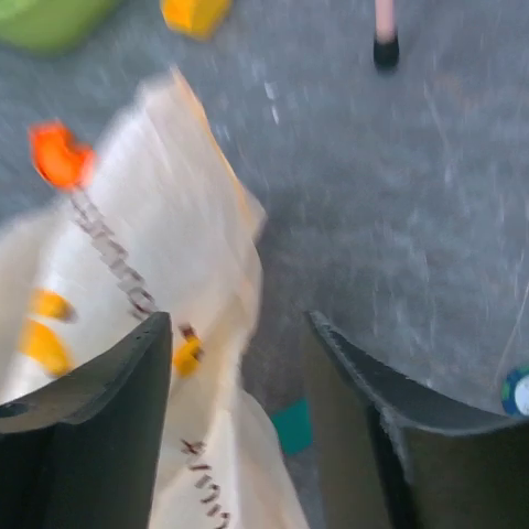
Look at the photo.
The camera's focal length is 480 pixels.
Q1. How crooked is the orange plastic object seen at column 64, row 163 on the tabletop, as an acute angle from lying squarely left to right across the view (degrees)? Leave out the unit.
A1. 43

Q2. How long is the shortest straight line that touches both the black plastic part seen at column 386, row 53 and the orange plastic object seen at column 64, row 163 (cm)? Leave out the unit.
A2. 24.5

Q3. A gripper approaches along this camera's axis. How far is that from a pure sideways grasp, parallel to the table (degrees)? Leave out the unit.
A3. 67

